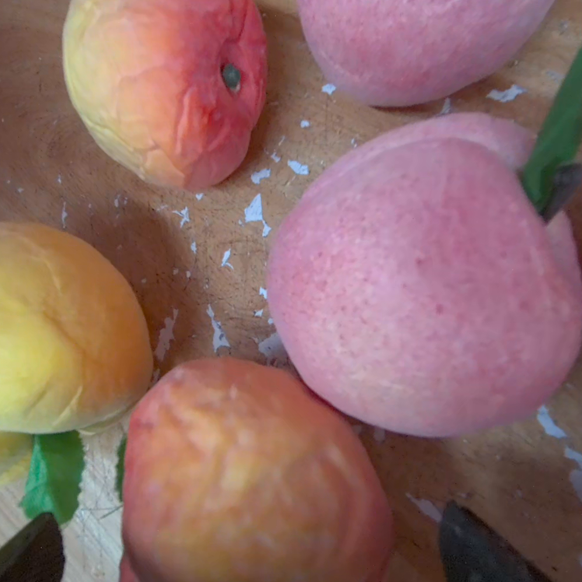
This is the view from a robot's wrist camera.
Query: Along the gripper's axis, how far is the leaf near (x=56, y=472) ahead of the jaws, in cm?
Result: 1.4
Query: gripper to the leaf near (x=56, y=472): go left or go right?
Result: left
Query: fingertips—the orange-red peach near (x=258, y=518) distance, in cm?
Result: 2.0
